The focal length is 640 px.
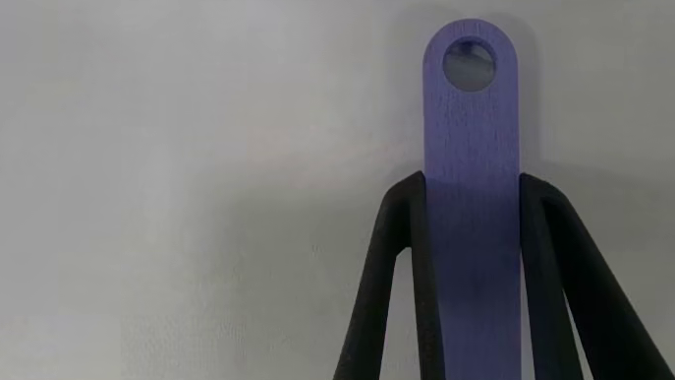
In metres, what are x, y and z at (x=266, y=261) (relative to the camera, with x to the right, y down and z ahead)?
(-0.014, 0.014, 0.129)

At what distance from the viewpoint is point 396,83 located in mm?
123

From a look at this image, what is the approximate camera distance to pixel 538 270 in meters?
0.093

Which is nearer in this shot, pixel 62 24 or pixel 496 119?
pixel 496 119

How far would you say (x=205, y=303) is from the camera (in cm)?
13.1

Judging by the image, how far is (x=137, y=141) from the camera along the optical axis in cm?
13.3

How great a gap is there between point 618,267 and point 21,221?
0.120 metres

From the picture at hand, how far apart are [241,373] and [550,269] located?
69mm

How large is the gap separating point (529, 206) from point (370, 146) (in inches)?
1.34

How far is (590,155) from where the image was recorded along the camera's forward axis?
118 mm

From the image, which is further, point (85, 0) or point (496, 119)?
point (85, 0)

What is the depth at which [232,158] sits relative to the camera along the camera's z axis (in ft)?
0.424

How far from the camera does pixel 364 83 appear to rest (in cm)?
12.5

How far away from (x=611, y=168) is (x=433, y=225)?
0.122ft

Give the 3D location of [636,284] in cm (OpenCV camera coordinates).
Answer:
(5.8, 1.8, 11.7)

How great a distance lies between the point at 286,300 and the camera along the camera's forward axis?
0.421 feet

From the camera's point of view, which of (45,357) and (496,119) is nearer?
(496,119)

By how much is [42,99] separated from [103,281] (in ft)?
0.124

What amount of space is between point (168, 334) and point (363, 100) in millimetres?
61

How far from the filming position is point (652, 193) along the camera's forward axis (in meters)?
0.116

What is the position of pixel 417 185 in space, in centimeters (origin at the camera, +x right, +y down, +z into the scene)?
(1.5, -0.1, 11.3)
